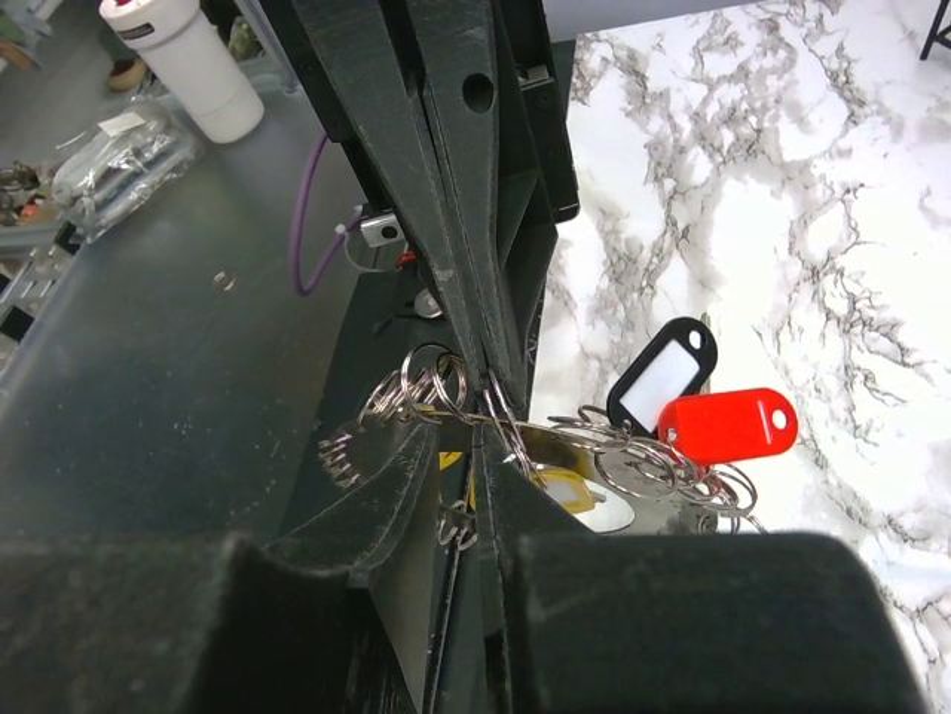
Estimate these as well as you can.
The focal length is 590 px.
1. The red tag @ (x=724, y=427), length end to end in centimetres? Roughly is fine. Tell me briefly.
The physical length of the red tag @ (x=724, y=427) comes to roughly 4 centimeters.
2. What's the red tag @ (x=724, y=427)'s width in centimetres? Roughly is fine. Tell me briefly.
The span of the red tag @ (x=724, y=427) from edge to edge is 2 centimeters.
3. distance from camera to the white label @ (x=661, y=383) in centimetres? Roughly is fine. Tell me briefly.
The estimated depth of the white label @ (x=661, y=383) from the camera is 19 centimeters.
